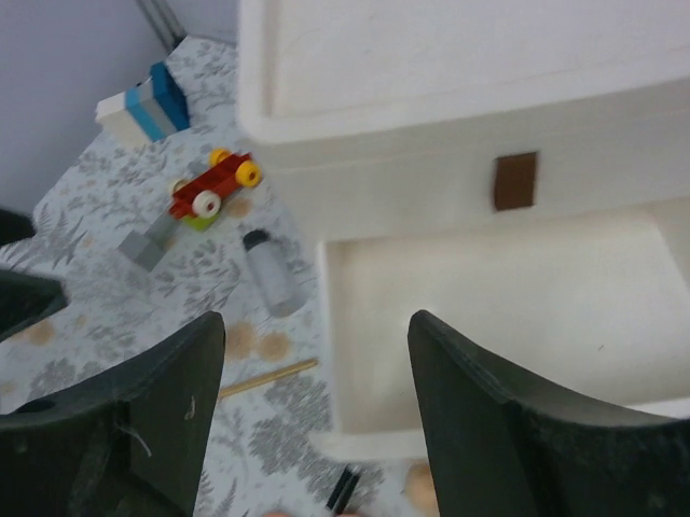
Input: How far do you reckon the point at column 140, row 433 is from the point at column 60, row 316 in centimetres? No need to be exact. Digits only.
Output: 52
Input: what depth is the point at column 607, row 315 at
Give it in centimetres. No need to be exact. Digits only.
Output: 32
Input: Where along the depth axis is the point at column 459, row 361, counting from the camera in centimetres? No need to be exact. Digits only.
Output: 10
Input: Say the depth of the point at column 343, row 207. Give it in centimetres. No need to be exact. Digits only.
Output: 28
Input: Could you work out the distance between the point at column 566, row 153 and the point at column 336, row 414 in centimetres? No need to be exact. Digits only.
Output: 18
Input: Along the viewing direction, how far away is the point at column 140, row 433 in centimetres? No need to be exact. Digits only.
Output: 8
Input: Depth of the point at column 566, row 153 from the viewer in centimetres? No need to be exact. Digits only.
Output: 24
